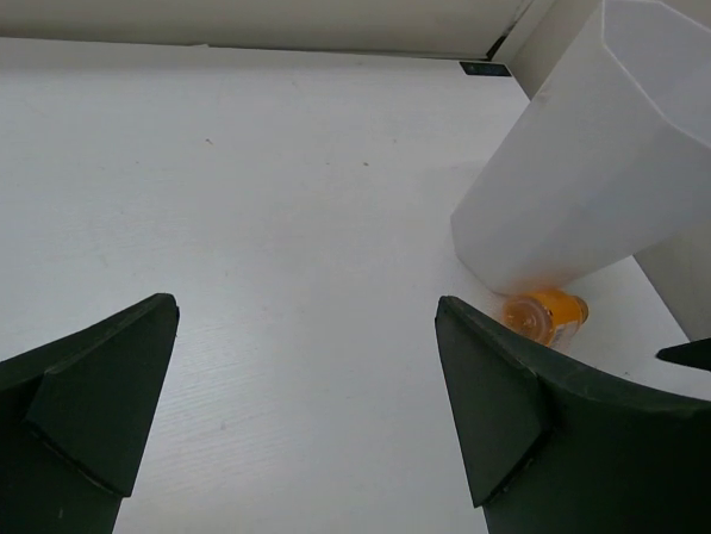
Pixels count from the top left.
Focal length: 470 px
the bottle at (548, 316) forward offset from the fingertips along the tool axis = 18 cm
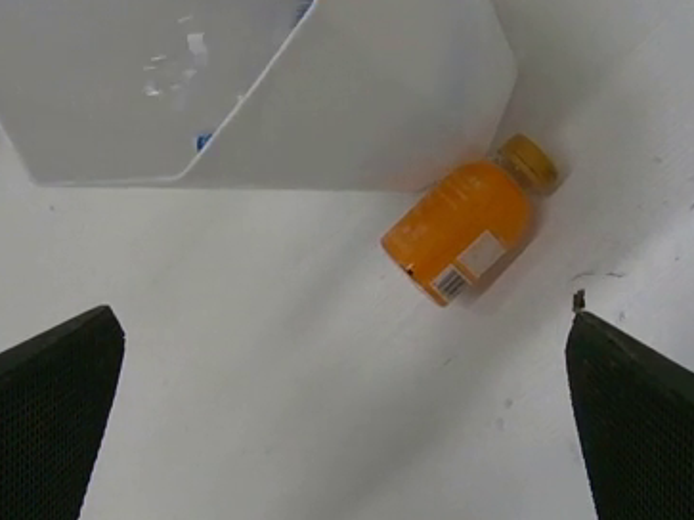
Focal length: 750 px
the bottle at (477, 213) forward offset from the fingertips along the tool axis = 23 cm
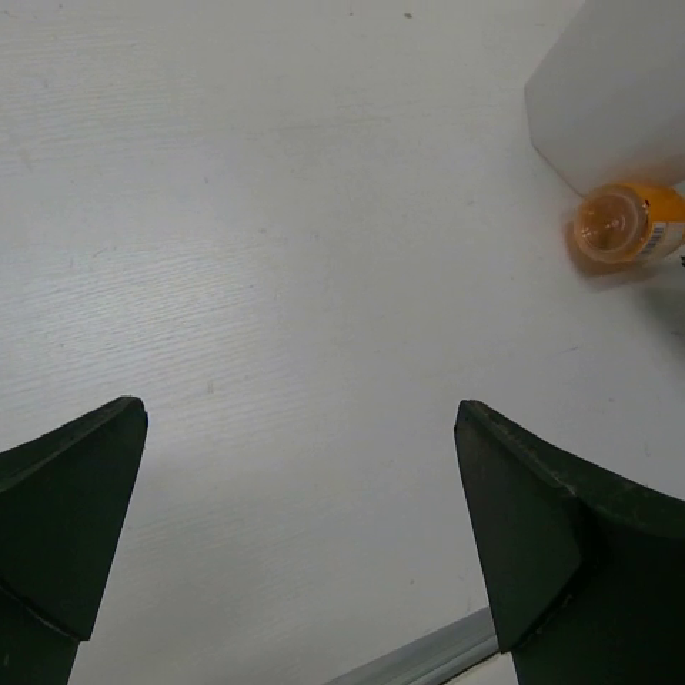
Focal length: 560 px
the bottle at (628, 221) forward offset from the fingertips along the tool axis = 27 cm
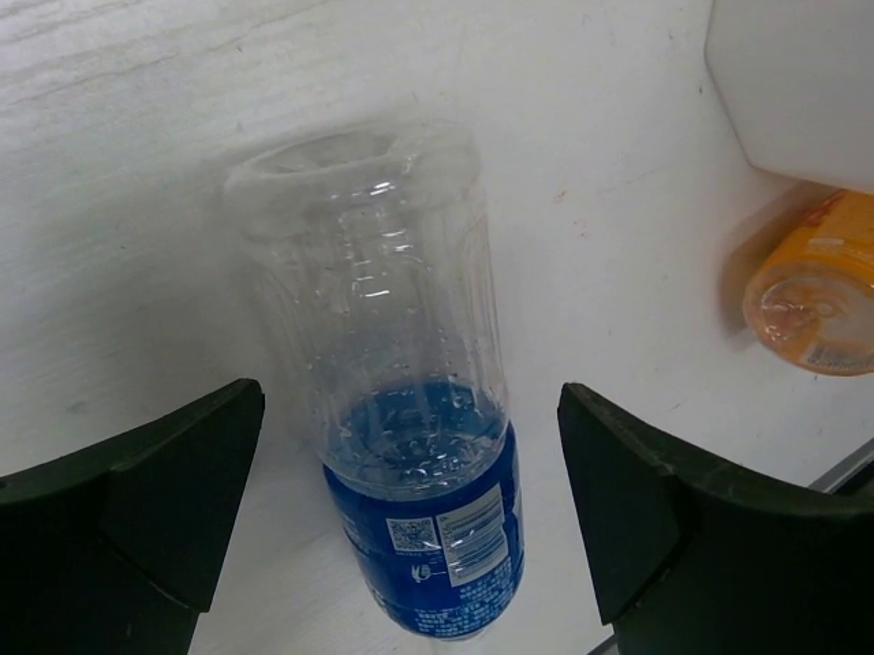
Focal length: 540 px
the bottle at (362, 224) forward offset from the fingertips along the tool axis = 6 cm
